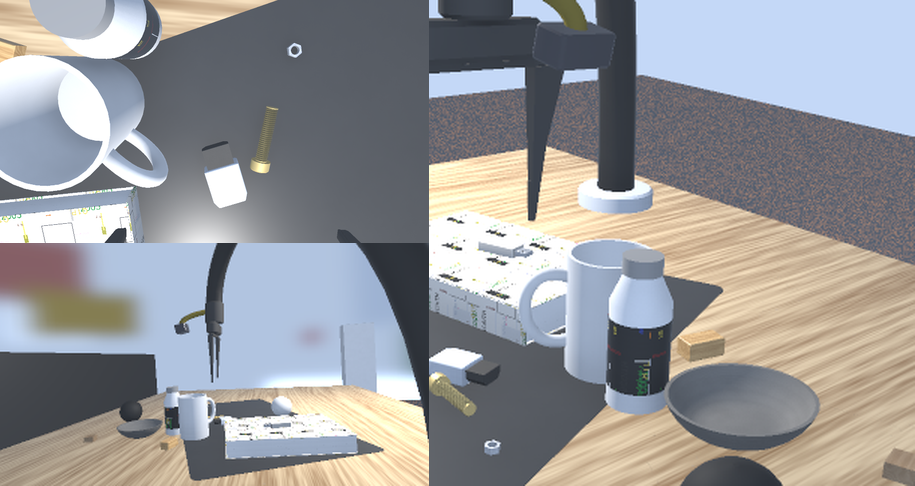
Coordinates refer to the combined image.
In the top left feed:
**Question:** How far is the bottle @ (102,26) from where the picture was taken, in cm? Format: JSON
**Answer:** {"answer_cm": 13.3}

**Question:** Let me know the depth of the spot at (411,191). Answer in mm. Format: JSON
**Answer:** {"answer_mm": 271}

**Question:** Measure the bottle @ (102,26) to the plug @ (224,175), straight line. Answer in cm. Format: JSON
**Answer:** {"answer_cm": 14.9}

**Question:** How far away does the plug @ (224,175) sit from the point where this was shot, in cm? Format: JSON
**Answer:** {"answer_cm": 24.5}

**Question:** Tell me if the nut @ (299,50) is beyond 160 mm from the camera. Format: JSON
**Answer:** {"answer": true}

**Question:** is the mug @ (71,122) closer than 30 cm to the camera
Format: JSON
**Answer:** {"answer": true}

